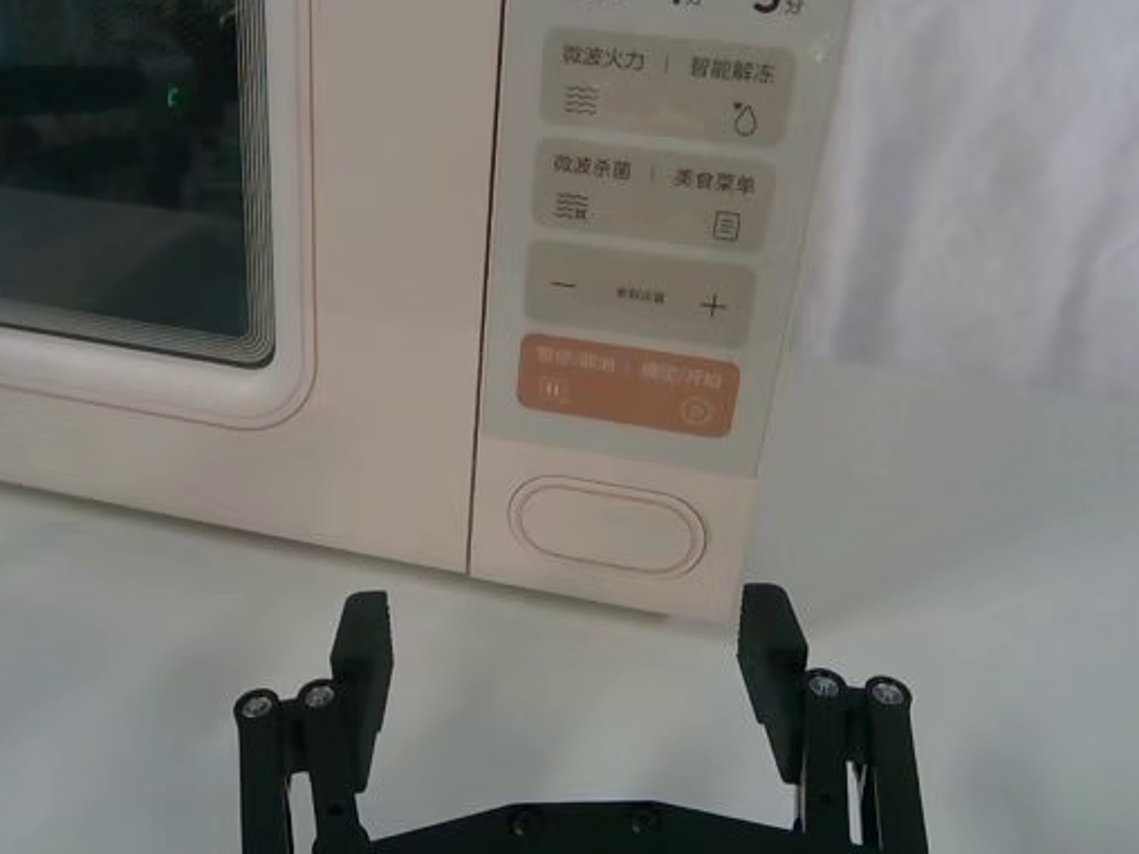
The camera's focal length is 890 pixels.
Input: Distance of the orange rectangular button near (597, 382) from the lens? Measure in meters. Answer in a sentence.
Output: The distance from the camera to the orange rectangular button near (597, 382) is 0.241 meters.
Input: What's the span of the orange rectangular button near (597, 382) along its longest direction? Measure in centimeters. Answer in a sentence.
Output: The real-world length of the orange rectangular button near (597, 382) comes to approximately 5.9 centimeters.
